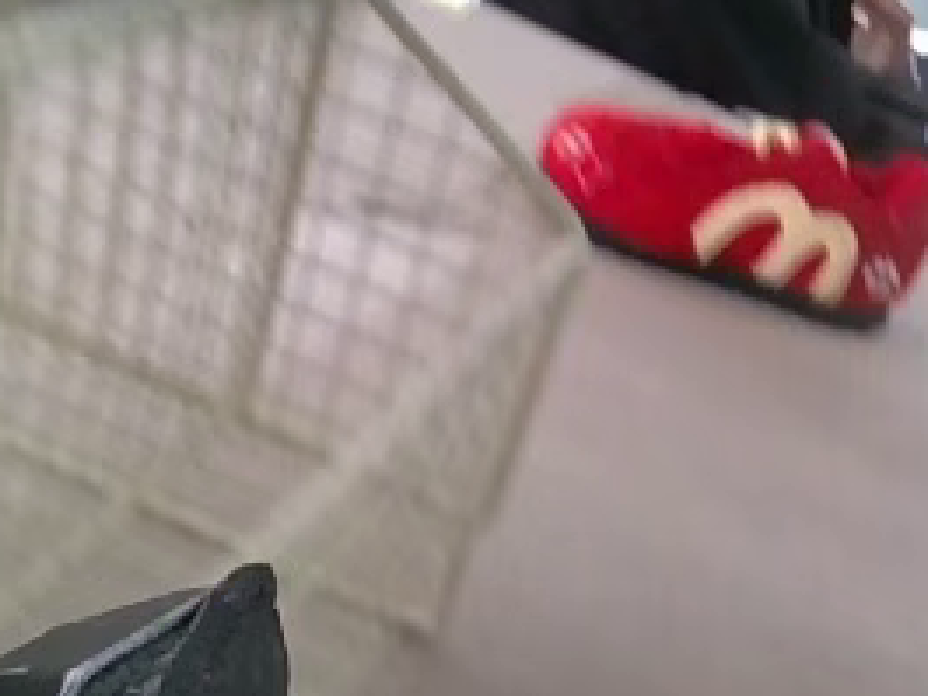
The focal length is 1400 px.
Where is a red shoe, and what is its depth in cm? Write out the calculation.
Position in the image: (765, 211)
Edge pixels: (543, 148), (925, 253)
Size in pixels = √((925 - 543)² + (253 - 148)²) = 396 px
Real size ≈ 15.5 cm
Distance = focal length × real size / size in pixels = 1400 × 15.5 / 396 = 54.8 cm
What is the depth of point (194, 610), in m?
0.088
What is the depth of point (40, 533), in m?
0.320
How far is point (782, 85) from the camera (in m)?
0.875
